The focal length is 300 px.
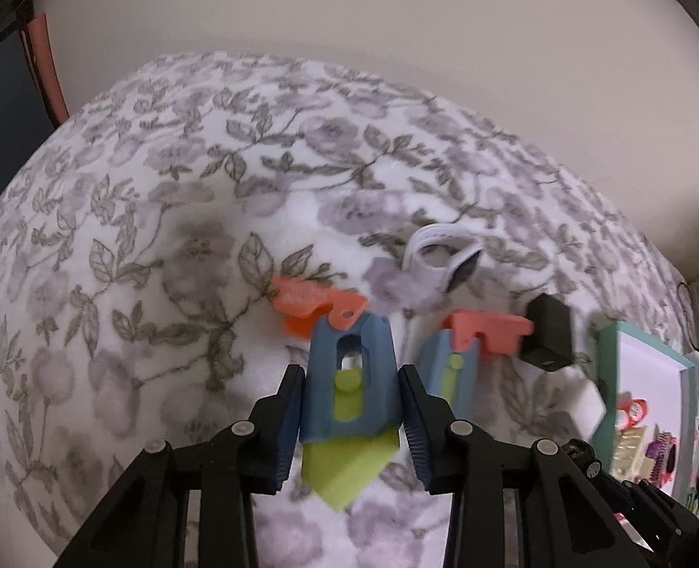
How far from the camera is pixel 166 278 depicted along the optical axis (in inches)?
7.39

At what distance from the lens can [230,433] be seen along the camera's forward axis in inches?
2.78

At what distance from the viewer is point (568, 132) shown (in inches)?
12.37

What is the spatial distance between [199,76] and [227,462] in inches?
20.04

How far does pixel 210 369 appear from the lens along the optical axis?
0.17 m

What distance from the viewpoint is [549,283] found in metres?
0.23

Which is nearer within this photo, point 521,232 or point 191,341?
point 191,341

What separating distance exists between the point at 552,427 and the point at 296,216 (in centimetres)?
26.5

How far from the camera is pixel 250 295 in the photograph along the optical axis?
192mm

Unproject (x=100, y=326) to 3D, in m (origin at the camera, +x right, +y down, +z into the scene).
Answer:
(-0.187, 0.029, 0.163)

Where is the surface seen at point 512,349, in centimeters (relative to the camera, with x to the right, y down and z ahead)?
(11.2, 4.4, 17.9)

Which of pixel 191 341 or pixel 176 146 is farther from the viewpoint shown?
pixel 176 146

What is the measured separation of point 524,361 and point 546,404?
0.04 metres

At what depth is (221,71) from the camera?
0.35 m

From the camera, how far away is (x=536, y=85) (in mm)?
288

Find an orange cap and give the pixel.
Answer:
[344,312]

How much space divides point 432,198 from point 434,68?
0.27 metres

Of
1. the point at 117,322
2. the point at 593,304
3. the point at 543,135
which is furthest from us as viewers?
the point at 543,135

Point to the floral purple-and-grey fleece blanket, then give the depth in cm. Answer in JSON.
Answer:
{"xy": [157, 256], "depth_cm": 19.5}
